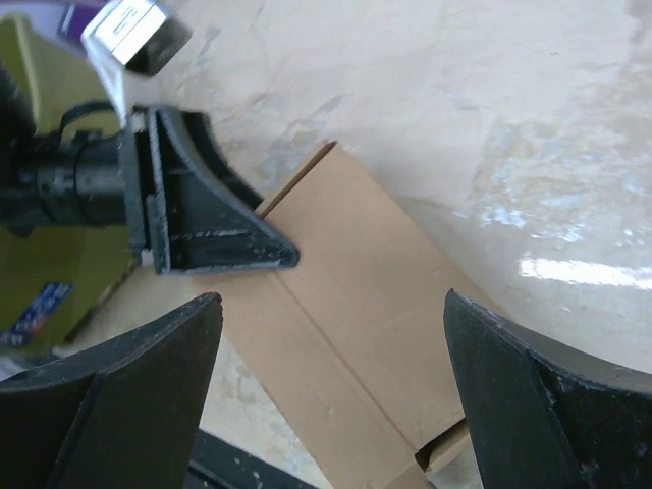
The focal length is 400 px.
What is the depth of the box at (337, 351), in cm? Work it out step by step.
Physical span ≈ 13.9 cm
Endpoints: (279, 408), (441, 253)
Span in the image = sqrt((441 - 279)^2 + (408 - 253)^2) = 224 px
Distance from the camera = focal length * physical span / span in the image = 400 * 13.9 / 224 = 24.8 cm
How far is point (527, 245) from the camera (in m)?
0.267
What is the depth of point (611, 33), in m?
0.264
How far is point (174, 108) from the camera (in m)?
0.229
